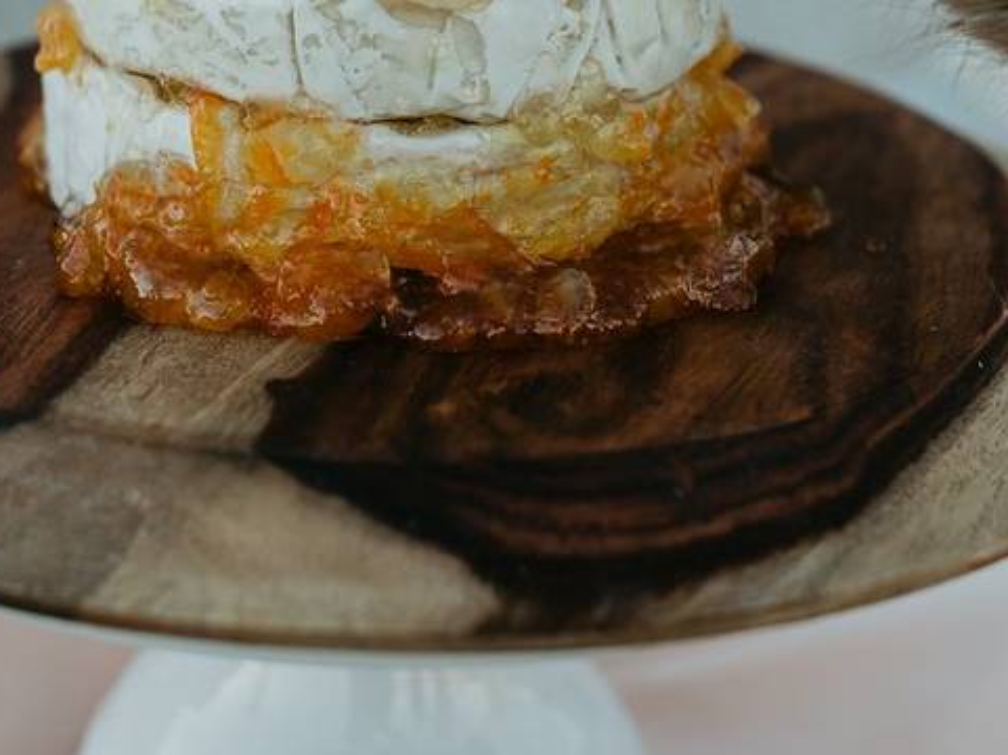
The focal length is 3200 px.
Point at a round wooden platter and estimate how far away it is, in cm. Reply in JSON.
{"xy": [388, 454], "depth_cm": 53.5}
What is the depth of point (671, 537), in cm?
52.2
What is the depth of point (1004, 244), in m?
0.614
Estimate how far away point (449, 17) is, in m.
0.547
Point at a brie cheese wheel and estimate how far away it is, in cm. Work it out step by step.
Pixel: (392, 164)
Edge pixels: (40, 152), (732, 170)
Apparent size = √((732 − 40)² + (170 − 152)²) = 692 px
Physical size ≈ 12.3 cm
Distance = focal length × physical size / apparent size = 3200 × 12.3 / 692 = 56.9 cm
